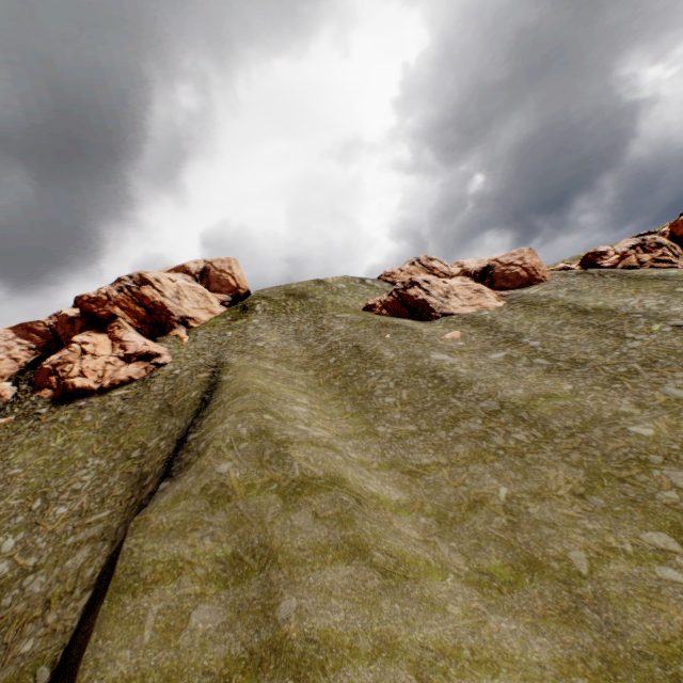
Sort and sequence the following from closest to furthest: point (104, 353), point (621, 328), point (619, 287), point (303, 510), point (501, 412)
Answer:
point (303, 510) → point (501, 412) → point (621, 328) → point (619, 287) → point (104, 353)

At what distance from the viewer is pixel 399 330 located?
39.3m

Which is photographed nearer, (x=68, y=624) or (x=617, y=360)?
(x=68, y=624)

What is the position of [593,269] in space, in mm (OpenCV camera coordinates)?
(31618, -9024, 42781)

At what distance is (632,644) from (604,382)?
16899 mm

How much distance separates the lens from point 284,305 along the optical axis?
180 feet

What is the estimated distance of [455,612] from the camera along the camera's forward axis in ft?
37.5

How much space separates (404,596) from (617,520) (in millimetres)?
10211

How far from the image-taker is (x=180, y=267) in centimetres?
5822

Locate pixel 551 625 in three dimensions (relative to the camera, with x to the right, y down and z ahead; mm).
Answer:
(6966, 9447, 11344)

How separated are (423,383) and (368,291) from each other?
38490mm

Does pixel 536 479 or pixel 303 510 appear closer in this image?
pixel 303 510

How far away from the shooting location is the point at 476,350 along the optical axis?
32.6 m

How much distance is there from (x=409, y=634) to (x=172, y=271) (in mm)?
61117

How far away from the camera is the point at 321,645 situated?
9828 millimetres

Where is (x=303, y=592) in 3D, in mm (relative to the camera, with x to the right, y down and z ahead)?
(-1264, 8383, 11391)

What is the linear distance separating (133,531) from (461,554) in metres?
13.6

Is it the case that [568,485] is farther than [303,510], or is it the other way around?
[568,485]

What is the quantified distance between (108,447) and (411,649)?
30434mm

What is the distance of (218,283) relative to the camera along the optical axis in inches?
2367

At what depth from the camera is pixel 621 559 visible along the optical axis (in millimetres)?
13062

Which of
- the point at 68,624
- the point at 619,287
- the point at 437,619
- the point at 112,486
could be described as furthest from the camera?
the point at 619,287

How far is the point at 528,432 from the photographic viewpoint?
66.8 feet
